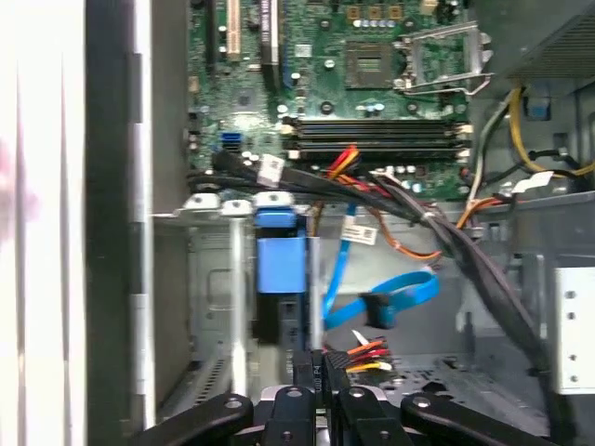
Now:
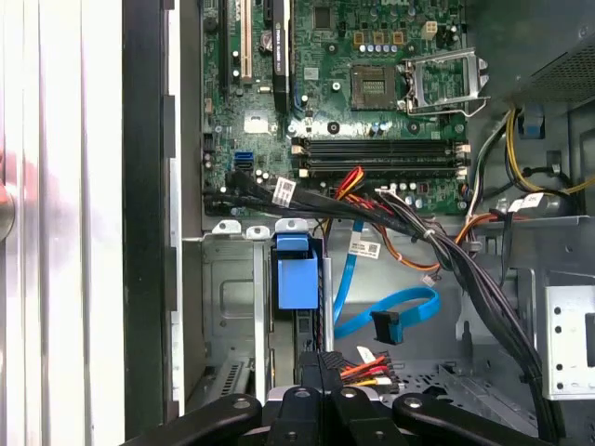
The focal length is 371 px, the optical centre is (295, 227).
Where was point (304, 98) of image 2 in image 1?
[295, 75]
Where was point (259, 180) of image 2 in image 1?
[248, 163]
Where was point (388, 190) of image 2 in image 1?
[384, 172]
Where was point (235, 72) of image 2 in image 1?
[222, 49]
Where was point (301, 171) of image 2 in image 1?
[292, 152]
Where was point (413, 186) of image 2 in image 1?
[411, 169]
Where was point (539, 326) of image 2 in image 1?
[548, 314]
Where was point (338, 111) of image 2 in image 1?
[332, 90]
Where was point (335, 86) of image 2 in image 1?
[328, 64]
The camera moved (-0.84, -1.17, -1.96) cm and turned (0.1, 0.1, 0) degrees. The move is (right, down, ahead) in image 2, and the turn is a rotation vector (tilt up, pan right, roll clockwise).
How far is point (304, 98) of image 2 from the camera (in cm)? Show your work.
In image 1: (295, 75)
Lens distortion: small
Corrected for the turn = (295, 75) rotated by (-0.1, -0.1, 0) degrees = (294, 76)
Shift in y = 76 - 98 = -22 px
Pixels from centre = 76 - 227 = -151 px
Depth = (focal length × move down - pixels from centre × move ahead) / shift = (371 × (-1.17) - (-151) × (-1.96)) / (-22) = (-434.07 - 295.96) / (-22) = -730.03 / (-22) = 33.2 cm
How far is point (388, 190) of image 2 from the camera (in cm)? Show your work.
In image 1: (384, 172)
Lens distortion: small
Corrected for the turn = (384, 172) rotated by (-0.1, -0.1, 0) degrees = (383, 173)
Shift in y = 173 - 190 = -17 px
Pixels from centre = 173 - 227 = -54 px
Depth = (focal length × move down - pixels from centre × move ahead) / shift = (371 × (-1.17) - (-54) × (-1.96)) / (-17) = (-434.07 - 105.84) / (-17) = -539.91 / (-17) = 31.8 cm
